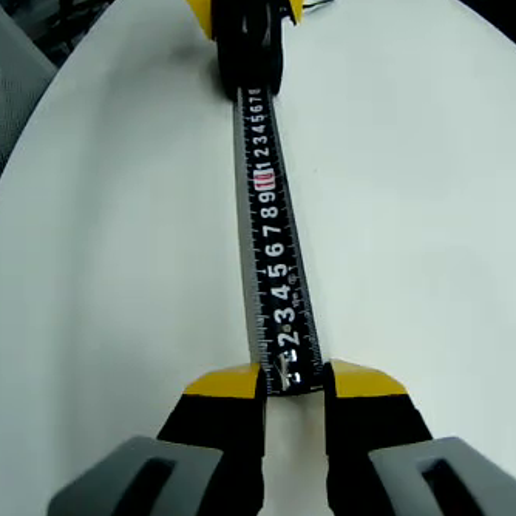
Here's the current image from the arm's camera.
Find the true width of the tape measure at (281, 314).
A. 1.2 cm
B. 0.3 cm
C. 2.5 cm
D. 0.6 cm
C.
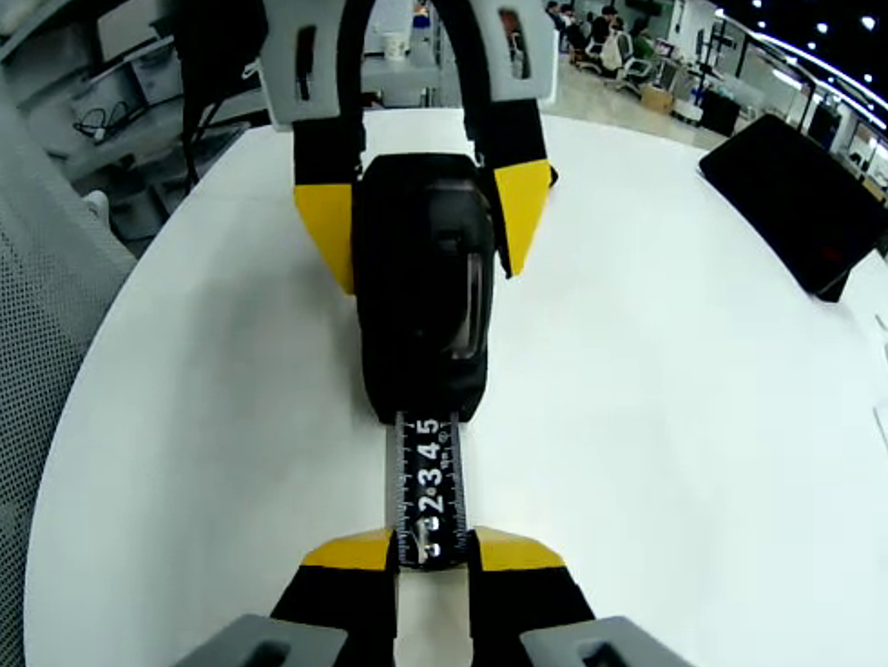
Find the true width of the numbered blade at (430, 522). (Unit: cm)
2.1 cm.
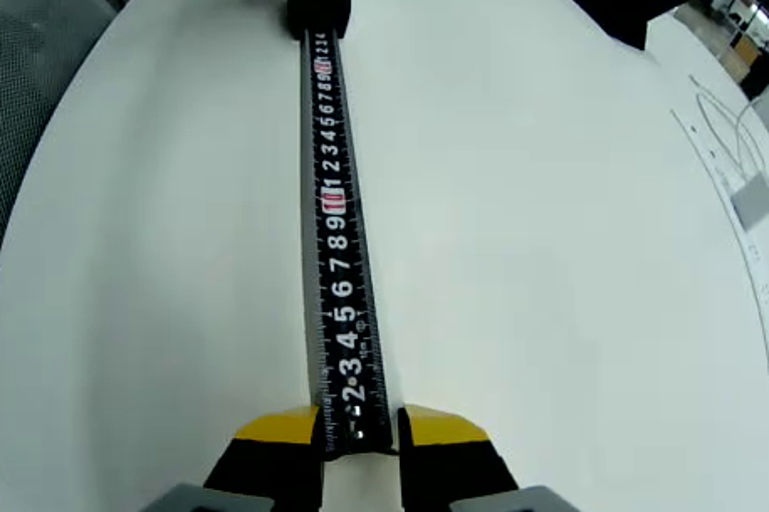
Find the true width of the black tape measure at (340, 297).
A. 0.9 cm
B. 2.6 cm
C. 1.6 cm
B.
